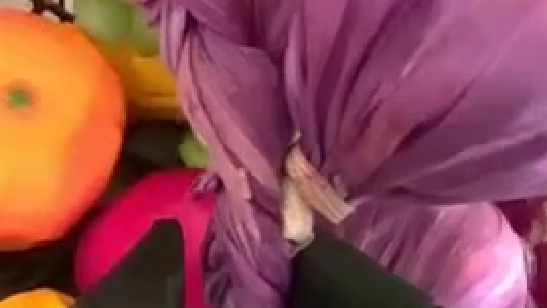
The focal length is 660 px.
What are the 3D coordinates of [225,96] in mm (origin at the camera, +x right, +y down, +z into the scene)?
(-7, -9, 98)

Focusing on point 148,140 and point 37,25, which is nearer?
point 37,25

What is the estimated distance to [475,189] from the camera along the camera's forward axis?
9.6cm

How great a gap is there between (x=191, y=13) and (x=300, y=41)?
17mm

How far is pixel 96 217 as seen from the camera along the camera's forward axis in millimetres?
199

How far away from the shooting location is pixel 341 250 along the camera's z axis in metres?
0.094

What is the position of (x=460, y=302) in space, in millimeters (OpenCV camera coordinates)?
(31, 25, 117)

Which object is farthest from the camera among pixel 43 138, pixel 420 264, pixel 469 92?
pixel 43 138

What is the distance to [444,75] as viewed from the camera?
8.7 cm

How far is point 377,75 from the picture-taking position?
9.0 cm

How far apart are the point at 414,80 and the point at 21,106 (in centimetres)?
12.9

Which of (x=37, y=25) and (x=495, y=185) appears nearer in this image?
(x=495, y=185)

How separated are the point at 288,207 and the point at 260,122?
0.52 inches

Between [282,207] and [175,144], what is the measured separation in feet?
0.419

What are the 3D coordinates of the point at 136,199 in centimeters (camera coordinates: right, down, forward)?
(-4.2, 1.4, 19.5)

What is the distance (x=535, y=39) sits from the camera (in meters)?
0.083

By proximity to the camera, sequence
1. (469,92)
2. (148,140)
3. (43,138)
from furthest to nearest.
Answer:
(148,140), (43,138), (469,92)

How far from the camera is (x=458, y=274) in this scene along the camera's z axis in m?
0.117

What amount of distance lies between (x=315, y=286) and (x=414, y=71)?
31mm

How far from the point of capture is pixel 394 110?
9.0 centimetres

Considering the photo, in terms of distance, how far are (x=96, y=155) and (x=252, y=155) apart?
10.8cm

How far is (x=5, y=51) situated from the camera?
0.604ft
